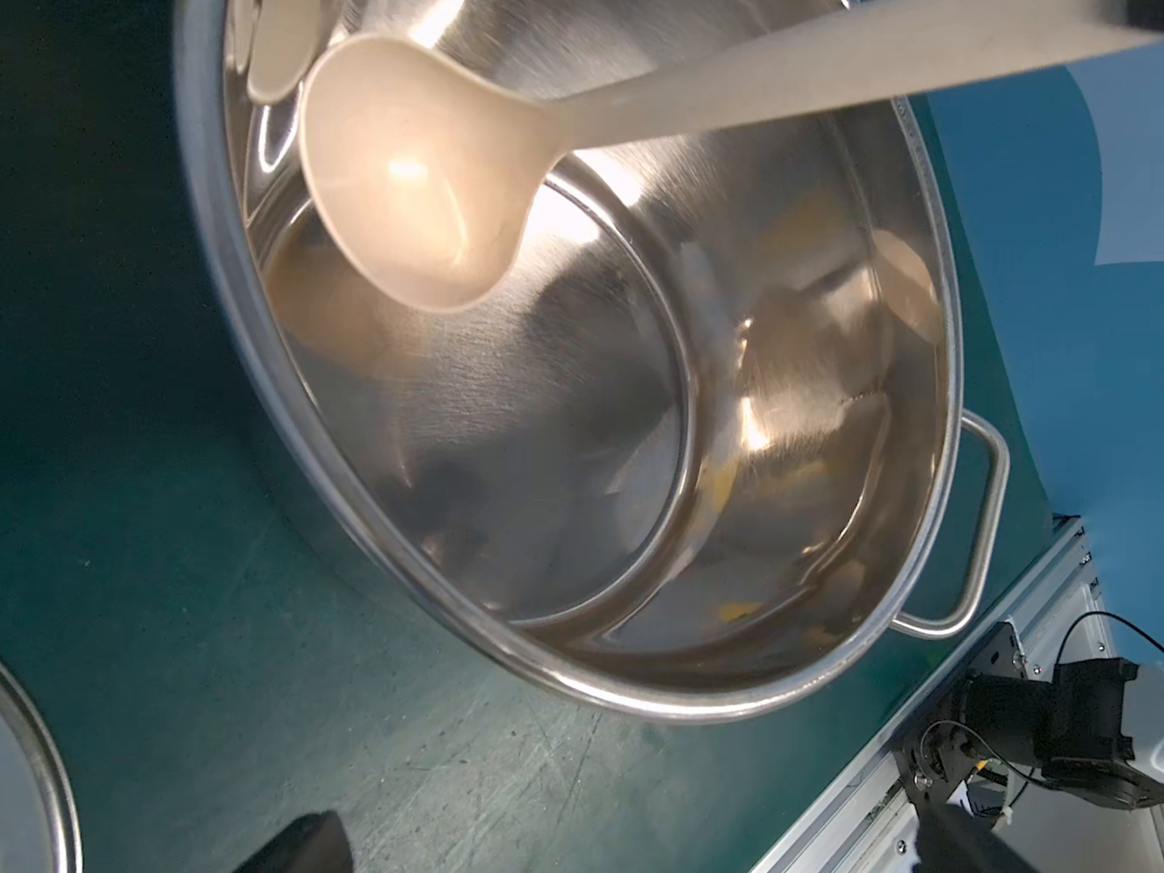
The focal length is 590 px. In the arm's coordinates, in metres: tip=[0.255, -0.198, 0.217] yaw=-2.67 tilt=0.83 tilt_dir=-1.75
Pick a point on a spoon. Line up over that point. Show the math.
Spoon: pixel (430, 154)
Going straight down, the gripper lands at: (383, 655)
Error right in the picture ≈ -0.014 m (measured in the arm's xy plane; from this camera angle, the point appears right of the landing spot)
Error up in the picture ≈ 0.166 m
Picture right, in the arm's axes = (cos(yaw), sin(yaw)) = (cos(-2.67), sin(-2.67)) = (-0.891, -0.454)
Picture up, in the arm's axes = (-sin(yaw), cos(yaw)) = (0.454, -0.891)
Move = error right · picture right + error up · picture up = -0.014 · (-0.891, -0.454) + 0.166 · (0.454, -0.891) = (0.088, -0.142) m
Target = tip + move = (0.255, -0.198) + (0.088, -0.142) = (0.343, -0.340) m
Distance to move = √(0.088² + (-0.142)²) = 0.167 m
Lined up already (within 0.02 m)? 0.167 ≥ 0.02, so no
